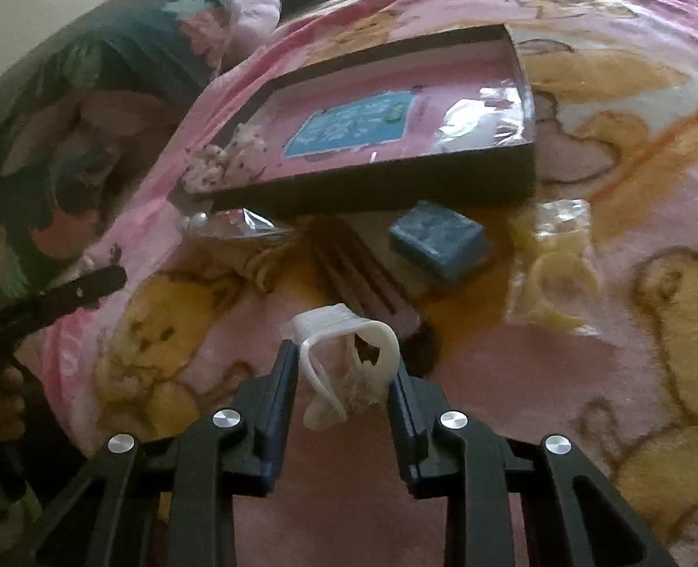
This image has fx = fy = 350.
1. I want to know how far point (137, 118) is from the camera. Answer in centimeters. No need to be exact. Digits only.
54
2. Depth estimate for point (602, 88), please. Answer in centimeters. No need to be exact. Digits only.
20
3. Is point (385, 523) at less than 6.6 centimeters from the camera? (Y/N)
N.
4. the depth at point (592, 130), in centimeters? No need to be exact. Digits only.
19
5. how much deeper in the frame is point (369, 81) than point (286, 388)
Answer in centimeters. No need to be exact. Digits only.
25
